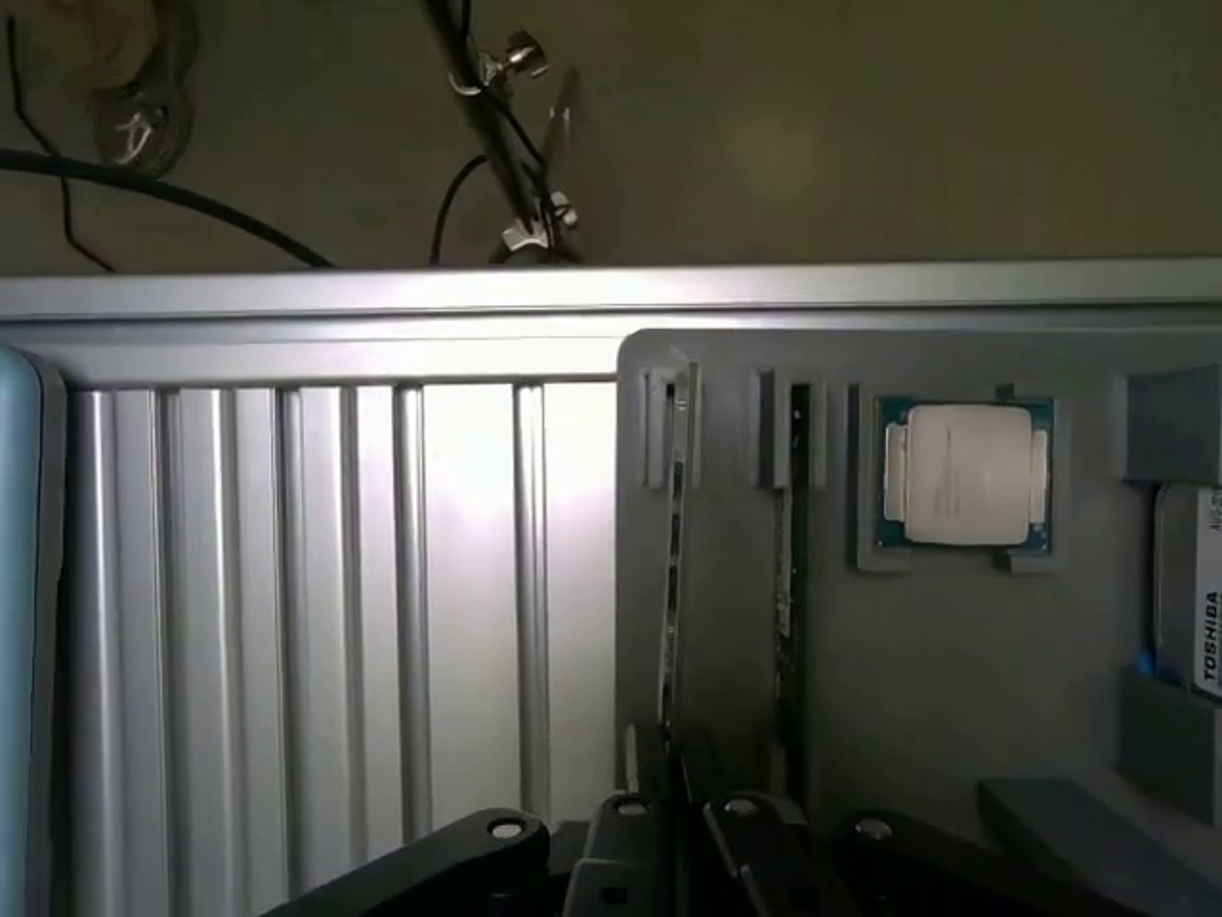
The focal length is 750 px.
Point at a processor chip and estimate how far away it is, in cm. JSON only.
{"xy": [965, 474], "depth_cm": 22.3}
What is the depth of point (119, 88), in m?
1.13
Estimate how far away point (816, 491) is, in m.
0.23
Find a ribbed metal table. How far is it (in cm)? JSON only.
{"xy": [344, 612], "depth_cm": 25.0}
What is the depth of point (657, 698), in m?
0.23
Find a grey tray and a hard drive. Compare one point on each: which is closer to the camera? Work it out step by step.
Grey tray: at (957, 671), depth ≈ 23.7 cm
Hard drive: at (1192, 612), depth ≈ 21.5 cm
Compare the depths: 21.5 < 23.7
Closer: hard drive
